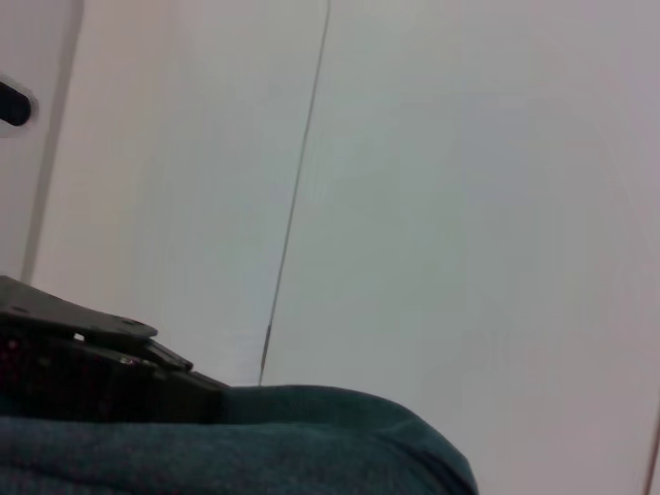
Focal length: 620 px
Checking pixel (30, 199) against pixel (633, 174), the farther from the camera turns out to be pixel (30, 199).
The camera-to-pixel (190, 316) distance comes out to 0.761m.
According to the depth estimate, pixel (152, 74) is 0.913m from the camera.
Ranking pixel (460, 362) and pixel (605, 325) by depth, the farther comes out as pixel (460, 362).
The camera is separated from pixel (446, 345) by 0.490m.
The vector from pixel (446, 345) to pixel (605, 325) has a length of 0.125m.
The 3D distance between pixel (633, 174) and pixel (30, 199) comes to 1.108m.
